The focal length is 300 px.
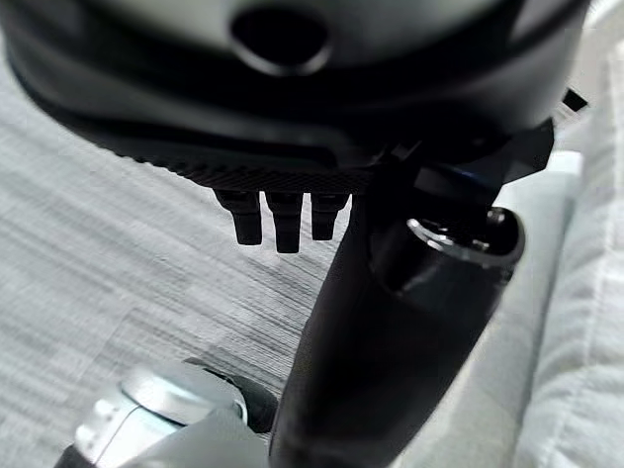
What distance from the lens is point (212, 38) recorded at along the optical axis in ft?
0.156

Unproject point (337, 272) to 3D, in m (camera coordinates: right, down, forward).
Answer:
(0.007, 0.011, 0.084)

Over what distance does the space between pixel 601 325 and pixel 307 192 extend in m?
0.248

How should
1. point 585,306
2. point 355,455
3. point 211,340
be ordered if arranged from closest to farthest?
point 355,455 → point 585,306 → point 211,340

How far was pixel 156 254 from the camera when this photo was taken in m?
0.603

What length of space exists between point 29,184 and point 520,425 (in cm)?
83.1

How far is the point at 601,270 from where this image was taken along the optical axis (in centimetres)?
22.1

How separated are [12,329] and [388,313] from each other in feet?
2.380

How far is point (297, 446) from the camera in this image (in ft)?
0.353

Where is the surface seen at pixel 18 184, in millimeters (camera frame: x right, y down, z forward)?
(-559, -93, 594)

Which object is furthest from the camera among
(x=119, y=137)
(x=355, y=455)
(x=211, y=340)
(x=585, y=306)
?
(x=211, y=340)

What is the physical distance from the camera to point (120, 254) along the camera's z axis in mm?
594

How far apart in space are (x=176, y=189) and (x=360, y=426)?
0.647 meters

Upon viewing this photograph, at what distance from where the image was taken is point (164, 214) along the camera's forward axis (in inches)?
24.63

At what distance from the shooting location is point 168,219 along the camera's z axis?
624mm

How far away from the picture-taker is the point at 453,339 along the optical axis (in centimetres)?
7.1

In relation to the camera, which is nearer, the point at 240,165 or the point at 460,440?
the point at 240,165

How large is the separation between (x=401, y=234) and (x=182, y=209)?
0.636m

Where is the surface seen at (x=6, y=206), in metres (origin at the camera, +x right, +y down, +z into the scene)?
(-0.571, -0.051, 0.582)

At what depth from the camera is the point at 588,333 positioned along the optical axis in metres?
0.204

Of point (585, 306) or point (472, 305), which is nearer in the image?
point (472, 305)

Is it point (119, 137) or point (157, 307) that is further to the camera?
point (157, 307)

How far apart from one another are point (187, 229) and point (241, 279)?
0.498ft
